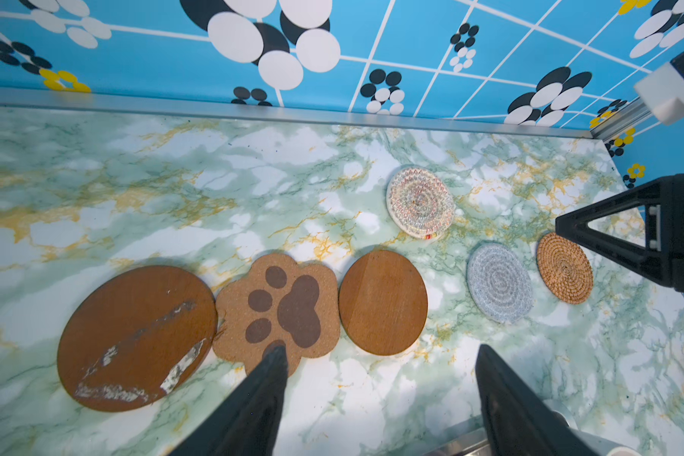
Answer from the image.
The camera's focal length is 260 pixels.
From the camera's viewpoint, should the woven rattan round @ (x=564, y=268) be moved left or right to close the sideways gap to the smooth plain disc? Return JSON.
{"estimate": "left"}
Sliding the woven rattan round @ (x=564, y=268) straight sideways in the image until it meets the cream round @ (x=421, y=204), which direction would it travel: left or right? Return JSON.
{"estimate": "left"}
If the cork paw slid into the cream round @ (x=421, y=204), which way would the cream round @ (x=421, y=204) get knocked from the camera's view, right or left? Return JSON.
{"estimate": "right"}
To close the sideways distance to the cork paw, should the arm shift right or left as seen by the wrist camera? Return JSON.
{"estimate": "left"}
